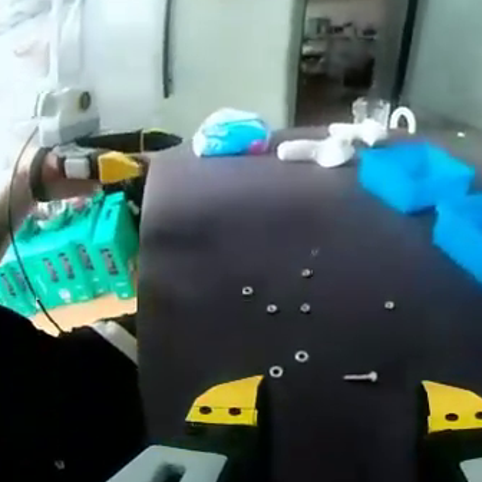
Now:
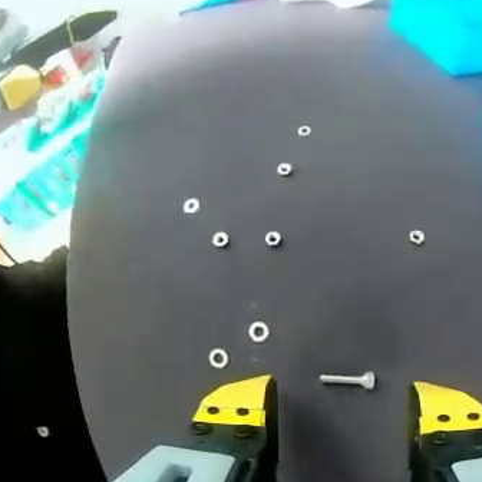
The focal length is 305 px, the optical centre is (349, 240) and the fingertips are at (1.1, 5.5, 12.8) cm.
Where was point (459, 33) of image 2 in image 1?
[407, 183]
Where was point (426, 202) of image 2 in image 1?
[394, 288]
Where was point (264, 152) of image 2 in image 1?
[287, 262]
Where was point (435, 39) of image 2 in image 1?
[391, 189]
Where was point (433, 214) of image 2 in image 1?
[400, 292]
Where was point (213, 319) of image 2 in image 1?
[268, 351]
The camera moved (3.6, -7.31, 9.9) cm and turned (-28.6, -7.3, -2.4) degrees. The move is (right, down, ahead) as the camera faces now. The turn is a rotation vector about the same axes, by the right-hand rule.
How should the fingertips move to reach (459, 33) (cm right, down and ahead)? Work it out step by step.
In image 1: (407, 183)
Lens distortion: too large to triangulate
Estimated depth ≈ 20.0 cm
Right of the camera ≈ 9.3 cm
Down from the camera ≈ -17.4 cm
Offset = (right, down, depth) - fingertips = (9.3, -17.4, 20.0) - (1.1, 5.5, 12.8) = (8.2, -22.9, 7.2) cm
Would the fingertips close on that exact spot? no
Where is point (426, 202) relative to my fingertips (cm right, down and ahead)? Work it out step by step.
In image 1: (394, 288)
Lens distortion: small
Corrected for the turn = (394, 288) rotated by (28.6, 7.3, 2.4) degrees = (440, 133)
Parallax in y = 133 - 202 = -69 px
Pixels from centre = 133 - 240 = -107 px
Depth = (focal length * move down - pixels from centre * move ahead) / parallax = (305 * (-7.31) - (-107) * 9.9) / (-69) = (-2229.55 - (-1059.3)) / (-69) = -1170.25 / (-69) = 17.0 cm
Right of the camera ≈ 4.5 cm
Down from the camera ≈ -2.2 cm
Offset = (right, down, depth) - fingertips = (4.5, -2.2, 17.0) - (1.1, 5.5, 12.8) = (3.4, -7.7, 4.2) cm
Would the fingertips close on that exact spot? no
